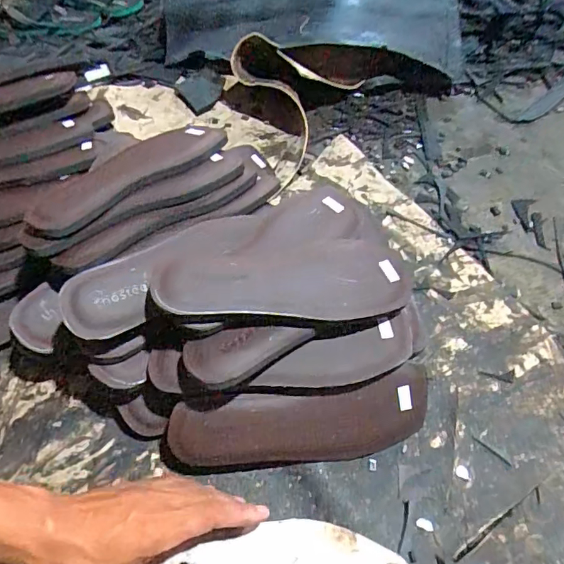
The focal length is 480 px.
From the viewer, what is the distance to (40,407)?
20.79 inches

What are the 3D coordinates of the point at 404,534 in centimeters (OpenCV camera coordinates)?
(11.3, 23.3, 44.6)

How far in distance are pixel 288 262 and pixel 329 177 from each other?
12.08 inches

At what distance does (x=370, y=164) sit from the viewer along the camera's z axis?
0.768 m

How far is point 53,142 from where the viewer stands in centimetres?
62.3

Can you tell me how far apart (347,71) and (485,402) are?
60.5 cm

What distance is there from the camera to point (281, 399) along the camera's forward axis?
0.472 meters

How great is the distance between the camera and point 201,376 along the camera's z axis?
1.357ft

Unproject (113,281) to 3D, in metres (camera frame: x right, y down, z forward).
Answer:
(-0.159, 0.000, 0.458)

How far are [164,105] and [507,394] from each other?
0.709 m

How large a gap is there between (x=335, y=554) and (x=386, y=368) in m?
0.167

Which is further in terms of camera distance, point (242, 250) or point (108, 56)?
point (108, 56)

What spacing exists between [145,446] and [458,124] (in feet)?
2.285

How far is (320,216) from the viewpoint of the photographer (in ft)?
1.727

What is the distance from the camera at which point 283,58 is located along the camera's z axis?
31.38 inches

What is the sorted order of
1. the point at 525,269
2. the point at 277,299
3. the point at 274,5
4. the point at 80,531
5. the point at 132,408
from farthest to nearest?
the point at 274,5 → the point at 525,269 → the point at 132,408 → the point at 277,299 → the point at 80,531

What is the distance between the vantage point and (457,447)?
489mm

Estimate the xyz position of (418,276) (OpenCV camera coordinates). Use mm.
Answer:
(177, -7, 626)

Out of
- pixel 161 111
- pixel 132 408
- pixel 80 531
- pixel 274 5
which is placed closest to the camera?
pixel 80 531

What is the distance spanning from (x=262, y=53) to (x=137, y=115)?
0.785ft

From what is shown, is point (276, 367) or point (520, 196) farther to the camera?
point (520, 196)

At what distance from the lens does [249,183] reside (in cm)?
57.8
